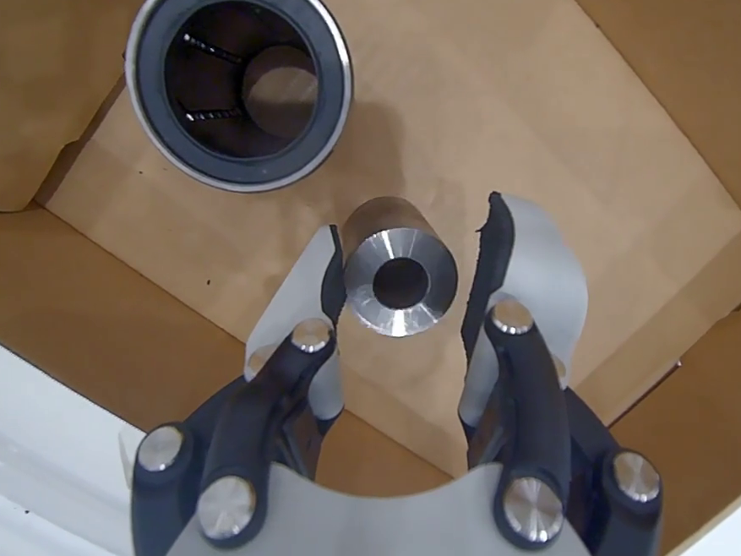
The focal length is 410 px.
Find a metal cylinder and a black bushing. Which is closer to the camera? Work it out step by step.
Metal cylinder: pixel (400, 269), depth ≈ 12.4 cm
Black bushing: pixel (215, 22), depth ≈ 9.8 cm
Depths: 9.8 < 12.4
Closer: black bushing
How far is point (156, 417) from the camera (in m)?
0.12
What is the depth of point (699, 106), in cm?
15.0
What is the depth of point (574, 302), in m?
0.09
